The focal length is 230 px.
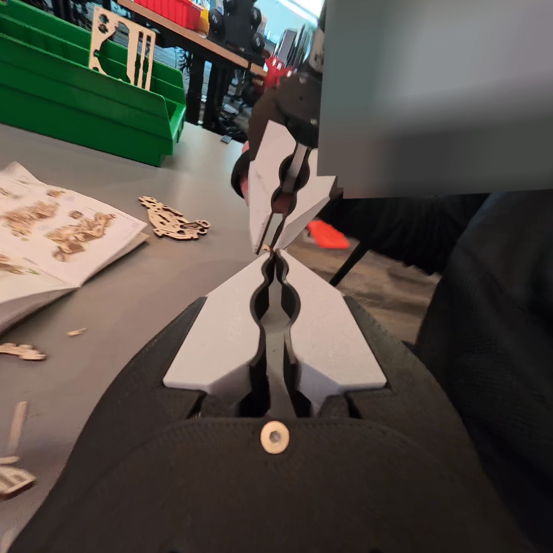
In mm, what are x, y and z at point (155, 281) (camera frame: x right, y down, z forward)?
(-122, 5, 233)

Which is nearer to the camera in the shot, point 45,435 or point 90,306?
point 45,435

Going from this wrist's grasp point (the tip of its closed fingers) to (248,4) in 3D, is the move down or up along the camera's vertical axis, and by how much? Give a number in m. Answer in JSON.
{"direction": "up", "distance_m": 1.426}

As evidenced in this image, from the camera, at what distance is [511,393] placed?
13.6cm

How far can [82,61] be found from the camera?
0.41 meters

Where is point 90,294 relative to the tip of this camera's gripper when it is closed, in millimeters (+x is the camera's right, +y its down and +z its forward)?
(-161, 31, 49)

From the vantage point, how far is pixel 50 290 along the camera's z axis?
6.95 inches

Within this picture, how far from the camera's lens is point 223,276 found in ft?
0.89

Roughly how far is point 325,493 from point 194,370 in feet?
0.14

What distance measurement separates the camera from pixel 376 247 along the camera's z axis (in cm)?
32.9

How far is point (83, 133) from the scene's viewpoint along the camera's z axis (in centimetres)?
32.7

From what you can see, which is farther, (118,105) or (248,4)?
(248,4)

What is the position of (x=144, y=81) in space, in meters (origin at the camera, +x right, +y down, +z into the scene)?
(-0.244, -0.361, 0.428)

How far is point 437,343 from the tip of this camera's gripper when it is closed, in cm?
16.7

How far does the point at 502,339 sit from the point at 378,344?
0.14 m

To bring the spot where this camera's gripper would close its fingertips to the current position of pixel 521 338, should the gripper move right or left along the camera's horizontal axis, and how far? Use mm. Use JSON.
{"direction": "right", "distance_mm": 157}

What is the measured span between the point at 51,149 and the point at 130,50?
0.25m

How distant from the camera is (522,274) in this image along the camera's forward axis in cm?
16.8

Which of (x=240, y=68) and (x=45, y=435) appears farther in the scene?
(x=240, y=68)

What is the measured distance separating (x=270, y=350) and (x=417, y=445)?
0.19 metres

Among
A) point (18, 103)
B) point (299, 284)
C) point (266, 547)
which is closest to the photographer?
point (266, 547)

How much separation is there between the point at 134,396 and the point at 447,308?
24.3 centimetres

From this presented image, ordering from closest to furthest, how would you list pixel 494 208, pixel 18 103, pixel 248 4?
pixel 494 208 < pixel 18 103 < pixel 248 4

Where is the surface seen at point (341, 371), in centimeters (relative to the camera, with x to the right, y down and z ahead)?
(1.9, 2.7, 6.6)

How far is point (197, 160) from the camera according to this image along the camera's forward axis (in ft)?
1.47

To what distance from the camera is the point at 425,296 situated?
1.88 meters

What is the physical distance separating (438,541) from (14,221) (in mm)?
331
